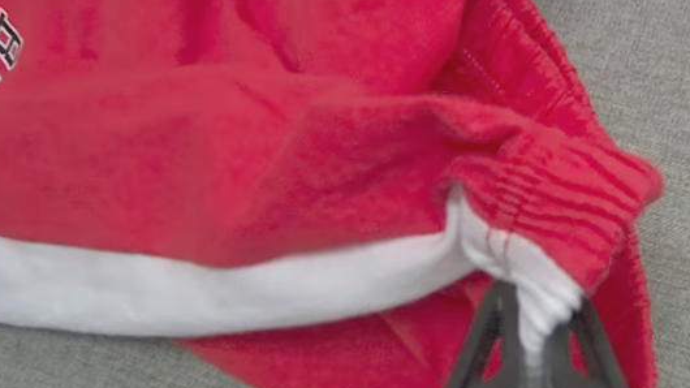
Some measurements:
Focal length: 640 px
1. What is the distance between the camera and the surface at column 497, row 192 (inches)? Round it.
4 in, roughly.
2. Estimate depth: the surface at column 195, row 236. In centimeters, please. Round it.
Somewhere near 14 cm.
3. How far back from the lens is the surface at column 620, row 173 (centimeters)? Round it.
The camera is 9 cm from the surface at column 620, row 173.
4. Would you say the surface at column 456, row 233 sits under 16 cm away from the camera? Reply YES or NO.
YES.
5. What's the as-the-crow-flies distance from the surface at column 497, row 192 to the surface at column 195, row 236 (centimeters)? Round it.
Roughly 7 cm in a straight line.
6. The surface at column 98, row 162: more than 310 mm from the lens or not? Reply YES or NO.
NO.
